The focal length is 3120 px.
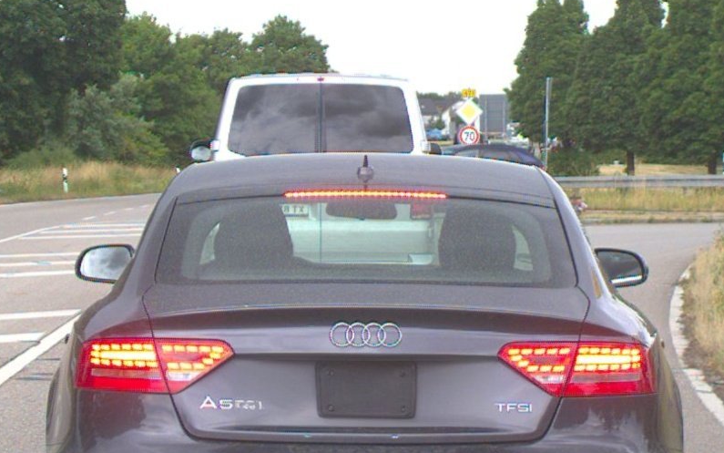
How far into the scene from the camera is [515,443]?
801 cm

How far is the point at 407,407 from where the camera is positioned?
8.14 metres

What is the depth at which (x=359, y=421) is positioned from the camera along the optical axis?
8.04m

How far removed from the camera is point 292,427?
816cm

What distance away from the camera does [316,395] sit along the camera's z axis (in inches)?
319

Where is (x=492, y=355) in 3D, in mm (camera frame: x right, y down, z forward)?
(335, 327, 8053)

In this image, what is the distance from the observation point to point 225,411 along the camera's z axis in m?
8.05

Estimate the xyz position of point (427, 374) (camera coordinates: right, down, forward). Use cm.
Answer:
(17, 37, 800)

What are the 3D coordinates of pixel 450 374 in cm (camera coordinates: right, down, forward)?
(22, 38, 799)

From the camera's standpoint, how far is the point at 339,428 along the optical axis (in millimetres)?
8216

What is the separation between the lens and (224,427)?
805cm

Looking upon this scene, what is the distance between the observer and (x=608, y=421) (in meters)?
8.06
